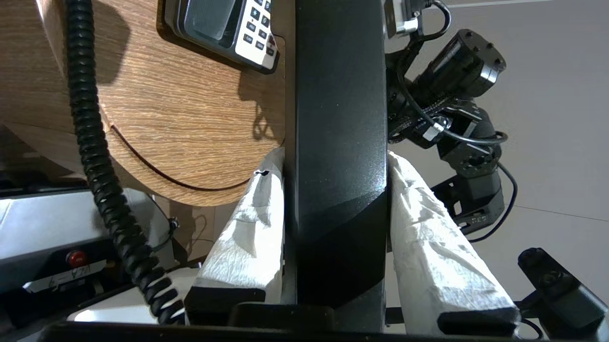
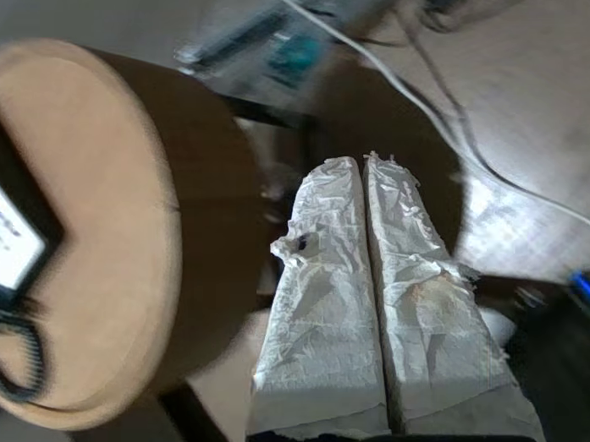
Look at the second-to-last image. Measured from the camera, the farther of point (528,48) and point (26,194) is point (528,48).
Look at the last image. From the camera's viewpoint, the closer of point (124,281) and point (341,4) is point (124,281).
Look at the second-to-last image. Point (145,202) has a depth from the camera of 72.6 centimetres.
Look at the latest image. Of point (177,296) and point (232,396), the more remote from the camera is point (232,396).
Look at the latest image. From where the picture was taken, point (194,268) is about 50.0 centimetres away.
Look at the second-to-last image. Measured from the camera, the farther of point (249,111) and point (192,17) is point (249,111).
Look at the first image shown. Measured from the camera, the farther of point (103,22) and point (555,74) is point (555,74).
